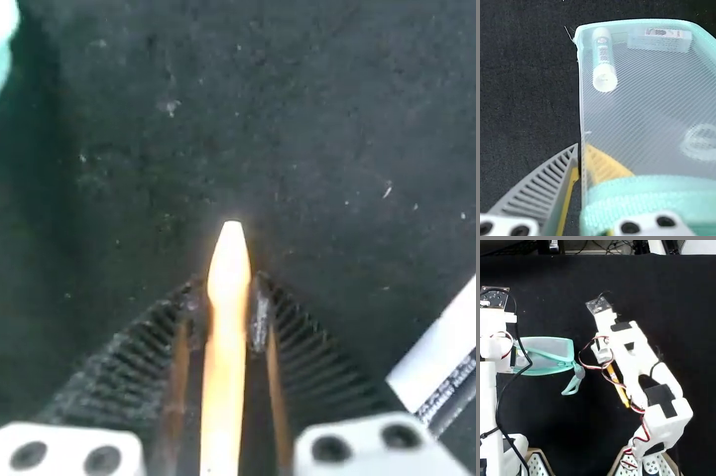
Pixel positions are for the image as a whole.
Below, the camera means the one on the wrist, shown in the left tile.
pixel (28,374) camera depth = 14.7 cm
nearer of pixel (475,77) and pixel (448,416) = pixel (475,77)
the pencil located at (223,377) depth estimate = 13.0 cm
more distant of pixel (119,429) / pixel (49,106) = pixel (49,106)
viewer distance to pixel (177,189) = 12.7 cm
